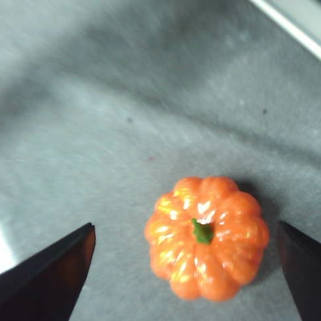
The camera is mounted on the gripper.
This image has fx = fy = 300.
**Question:** how far should the hand go to the side and up or down to be in front of the pumpkin @ (x=207, y=237)
Answer in a sentence.
**Answer:** In the plane perpendicular to the gripper's axis, the tool must move to align with the pumpkin @ (x=207, y=237) by 1.2 cm right and 3.1 cm down.

**Question:** The pumpkin @ (x=207, y=237) is how far from the camera? Answer in a sentence.
**Answer:** The range from the camera to the pumpkin @ (x=207, y=237) is 17.1 cm.

